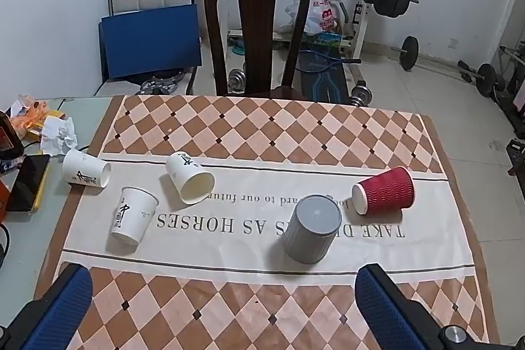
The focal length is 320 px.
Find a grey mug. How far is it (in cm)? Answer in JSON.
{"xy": [310, 229], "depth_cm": 46.4}
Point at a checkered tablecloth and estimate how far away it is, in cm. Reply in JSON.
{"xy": [261, 319], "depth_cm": 46.9}
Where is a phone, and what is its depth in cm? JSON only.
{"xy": [28, 182], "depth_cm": 61.7}
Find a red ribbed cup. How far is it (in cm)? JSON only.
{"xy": [383, 191], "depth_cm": 54.6}
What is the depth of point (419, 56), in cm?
238.8
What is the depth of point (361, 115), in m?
0.779
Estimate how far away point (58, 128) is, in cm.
72.8
